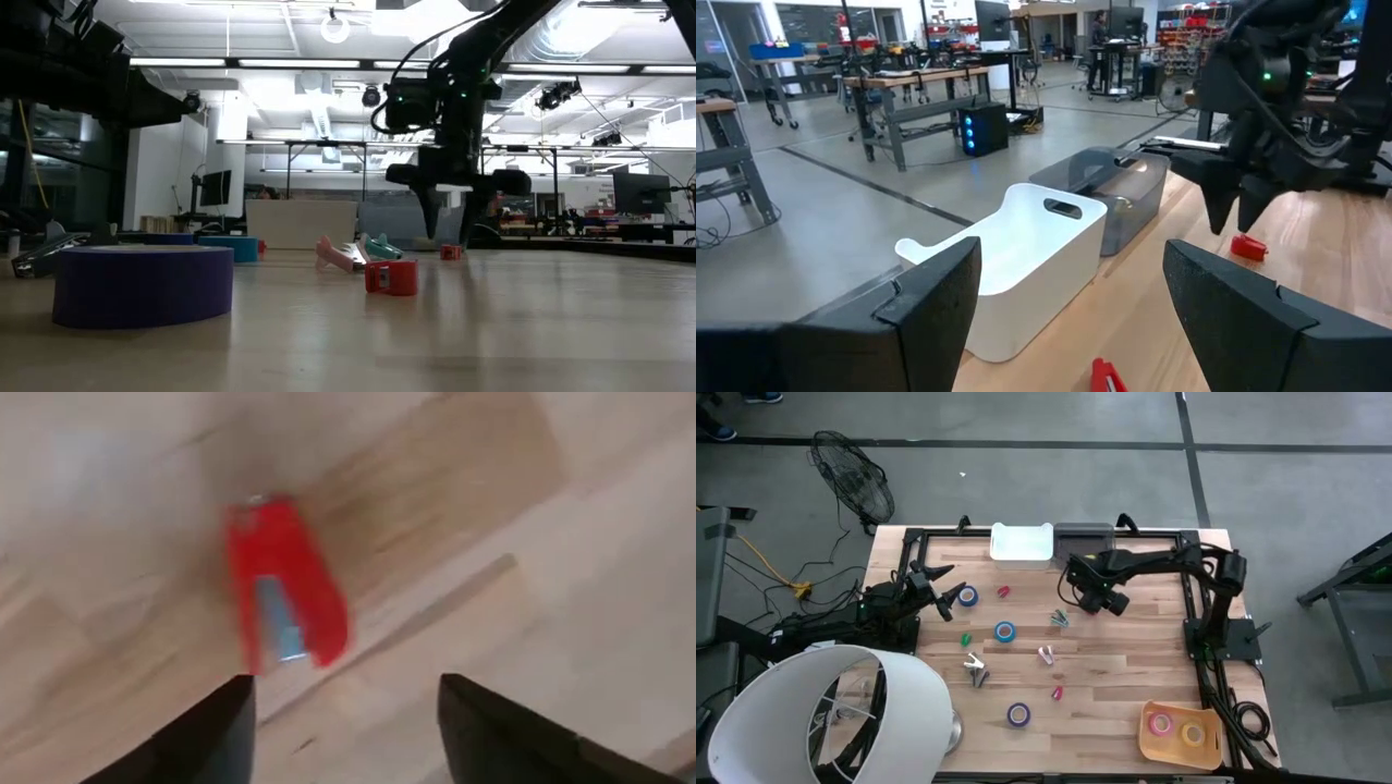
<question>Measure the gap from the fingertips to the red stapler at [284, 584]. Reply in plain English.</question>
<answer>About 0.03 m from the red stapler at [284, 584].</answer>
